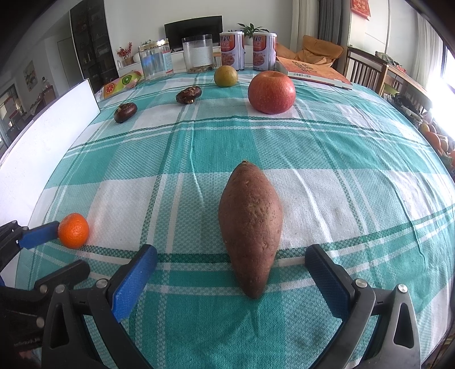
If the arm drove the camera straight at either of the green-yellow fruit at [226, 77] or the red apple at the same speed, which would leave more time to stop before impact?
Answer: the green-yellow fruit
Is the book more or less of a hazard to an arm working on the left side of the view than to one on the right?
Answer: less
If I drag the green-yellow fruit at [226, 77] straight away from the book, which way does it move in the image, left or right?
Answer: left
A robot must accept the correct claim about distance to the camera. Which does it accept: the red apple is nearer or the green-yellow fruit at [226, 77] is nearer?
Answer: the red apple is nearer
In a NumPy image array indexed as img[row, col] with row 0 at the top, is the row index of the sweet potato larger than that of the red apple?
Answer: yes
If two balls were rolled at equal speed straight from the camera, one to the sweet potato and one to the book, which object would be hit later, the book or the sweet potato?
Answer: the book
